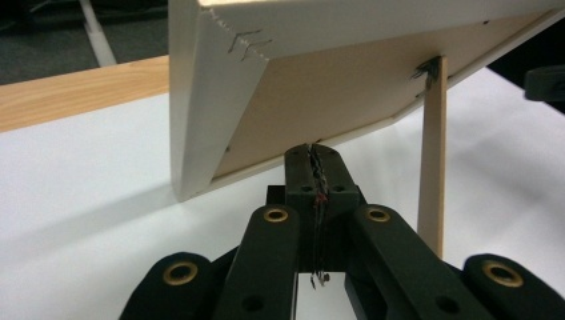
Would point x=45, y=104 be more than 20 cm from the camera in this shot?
yes

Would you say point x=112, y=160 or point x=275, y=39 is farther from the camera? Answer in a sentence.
Point x=112, y=160, it's more distant.

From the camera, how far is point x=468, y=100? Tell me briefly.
Roughly 39.6 cm from the viewpoint.

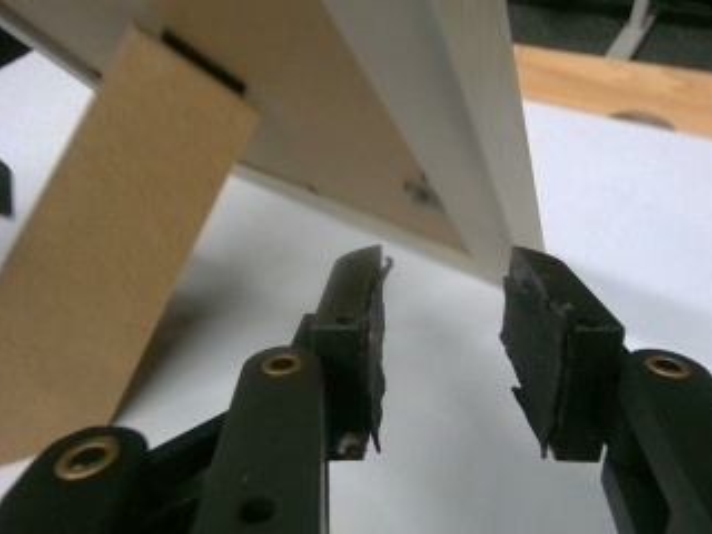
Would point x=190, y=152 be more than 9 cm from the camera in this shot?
yes

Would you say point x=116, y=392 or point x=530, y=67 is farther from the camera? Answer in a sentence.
Point x=530, y=67, it's more distant.

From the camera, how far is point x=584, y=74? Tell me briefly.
Roughly 34.8 cm from the viewpoint.

